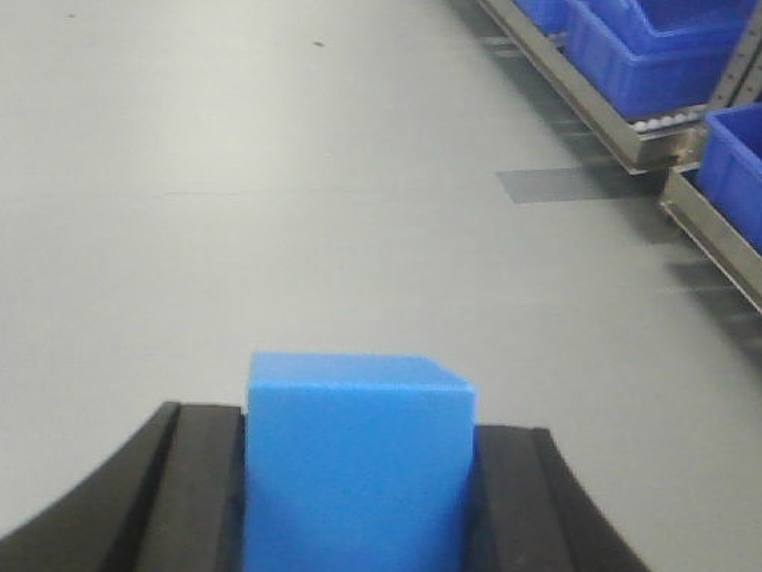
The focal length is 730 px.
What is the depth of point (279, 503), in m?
0.111
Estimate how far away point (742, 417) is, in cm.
126.2
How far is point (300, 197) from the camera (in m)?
1.594
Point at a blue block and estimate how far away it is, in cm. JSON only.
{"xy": [359, 441], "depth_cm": 10.9}
